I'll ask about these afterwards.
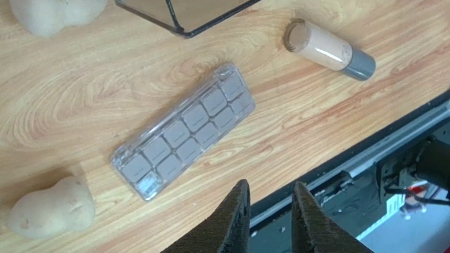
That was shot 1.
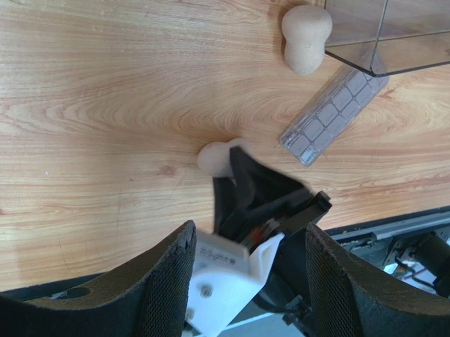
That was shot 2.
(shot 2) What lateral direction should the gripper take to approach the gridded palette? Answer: Right
